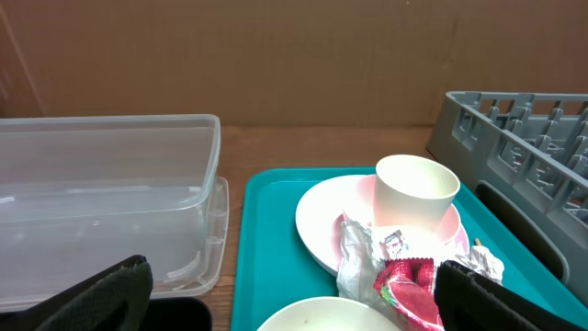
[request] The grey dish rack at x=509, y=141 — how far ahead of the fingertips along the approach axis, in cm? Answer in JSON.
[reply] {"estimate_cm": 26.7}
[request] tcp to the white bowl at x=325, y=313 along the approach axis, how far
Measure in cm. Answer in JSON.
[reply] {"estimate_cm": 7.8}
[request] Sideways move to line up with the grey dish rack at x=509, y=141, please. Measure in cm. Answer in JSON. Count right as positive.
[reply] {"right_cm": 26.2}
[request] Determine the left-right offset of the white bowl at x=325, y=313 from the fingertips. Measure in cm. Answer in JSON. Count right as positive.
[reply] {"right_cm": 2.3}
